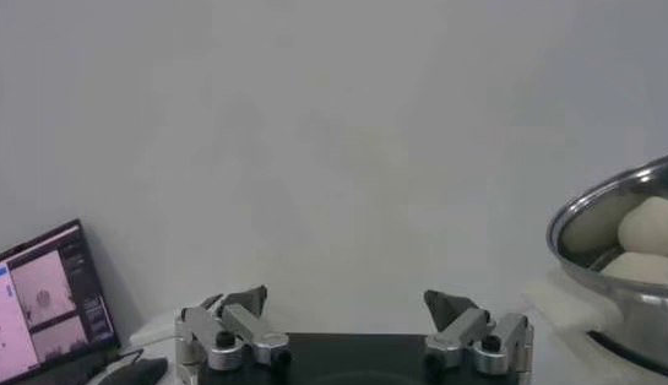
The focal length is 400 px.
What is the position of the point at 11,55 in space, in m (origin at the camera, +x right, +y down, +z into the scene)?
(-0.587, -0.248, 0.724)

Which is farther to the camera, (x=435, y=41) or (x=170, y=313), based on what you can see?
(x=170, y=313)

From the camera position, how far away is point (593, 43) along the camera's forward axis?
0.568 meters

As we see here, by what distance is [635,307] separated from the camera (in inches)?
11.19

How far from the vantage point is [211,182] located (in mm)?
711

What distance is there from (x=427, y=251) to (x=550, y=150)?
24.6cm

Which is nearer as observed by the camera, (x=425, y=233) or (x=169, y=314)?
(x=425, y=233)

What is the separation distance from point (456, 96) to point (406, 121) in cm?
8.4

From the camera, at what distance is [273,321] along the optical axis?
74.0 cm

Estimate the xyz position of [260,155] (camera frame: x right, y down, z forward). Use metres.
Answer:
(-0.125, -0.063, 0.688)

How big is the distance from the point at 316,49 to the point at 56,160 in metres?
0.532

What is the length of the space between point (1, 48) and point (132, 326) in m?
0.569

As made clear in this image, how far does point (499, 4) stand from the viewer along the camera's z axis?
57.8 cm

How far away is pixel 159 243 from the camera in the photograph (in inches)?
29.46

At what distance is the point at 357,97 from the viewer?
64.3 centimetres

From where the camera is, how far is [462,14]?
0.591m

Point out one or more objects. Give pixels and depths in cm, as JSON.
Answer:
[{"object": "steamer", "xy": [661, 319], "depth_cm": 27.1}, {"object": "laptop", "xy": [23, 307], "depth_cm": 77.0}]
